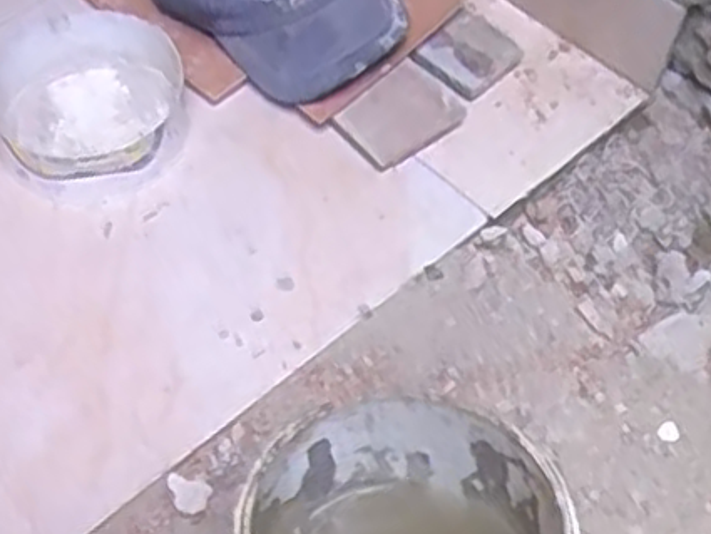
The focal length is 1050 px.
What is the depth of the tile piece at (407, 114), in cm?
92.2
